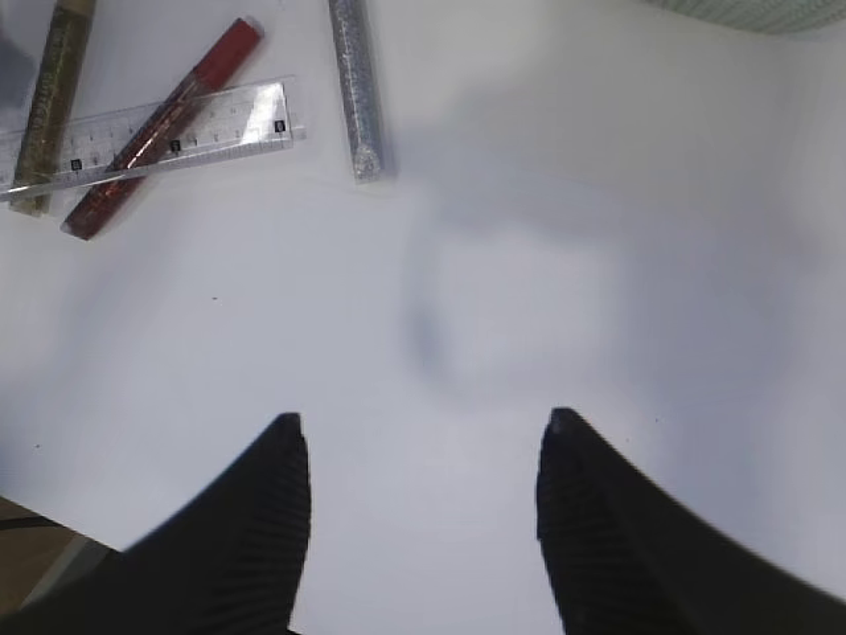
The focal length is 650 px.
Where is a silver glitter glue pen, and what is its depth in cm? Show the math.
Pixel: (362, 118)
Endpoints: (341, 92), (374, 87)
Apparent size = sqrt((374 - 341)^2 + (92 - 87)^2) = 33 px
Actual size: about 1.5 cm
Depth = focal length * actual size / apparent size = 650 * 1.5 / 33 = 29.5 cm
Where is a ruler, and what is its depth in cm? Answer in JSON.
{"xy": [247, 119], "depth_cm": 30.0}
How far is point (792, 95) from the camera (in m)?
0.266
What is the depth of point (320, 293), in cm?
30.0
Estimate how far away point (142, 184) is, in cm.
31.3
